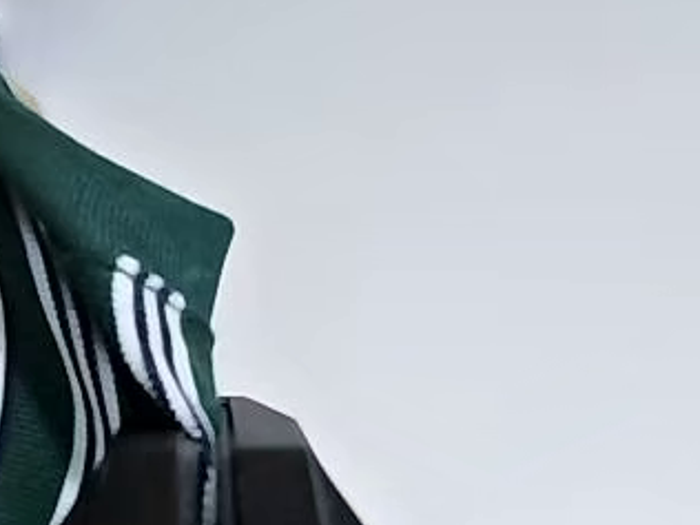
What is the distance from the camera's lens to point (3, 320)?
9.9cm

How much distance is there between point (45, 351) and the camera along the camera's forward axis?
92 mm

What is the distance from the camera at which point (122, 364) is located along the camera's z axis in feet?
0.26

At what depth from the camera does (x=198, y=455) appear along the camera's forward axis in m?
0.07

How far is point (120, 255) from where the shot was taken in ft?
0.28

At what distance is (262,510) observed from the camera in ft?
0.21

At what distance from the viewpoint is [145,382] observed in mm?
75

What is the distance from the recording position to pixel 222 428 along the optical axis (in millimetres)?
73

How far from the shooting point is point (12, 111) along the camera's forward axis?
92 millimetres
